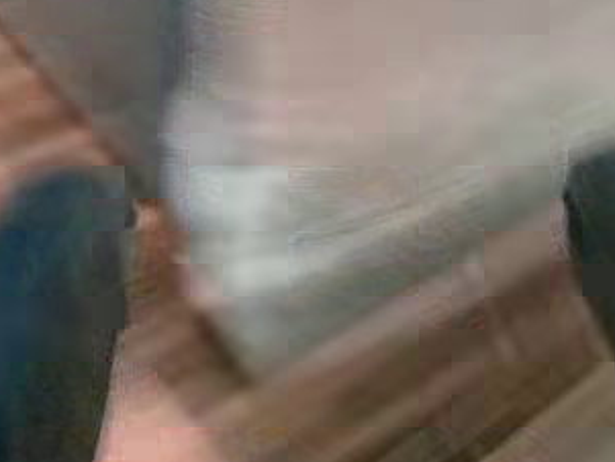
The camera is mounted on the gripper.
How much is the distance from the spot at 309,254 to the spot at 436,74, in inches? About 2.3in.
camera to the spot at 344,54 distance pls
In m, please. Roughly 0.181m from the viewpoint.
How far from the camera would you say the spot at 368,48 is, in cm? Around 18.1cm.
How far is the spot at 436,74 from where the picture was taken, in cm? 19.2cm from the camera.
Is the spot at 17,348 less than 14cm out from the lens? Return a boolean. true
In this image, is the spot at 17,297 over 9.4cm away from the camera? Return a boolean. false
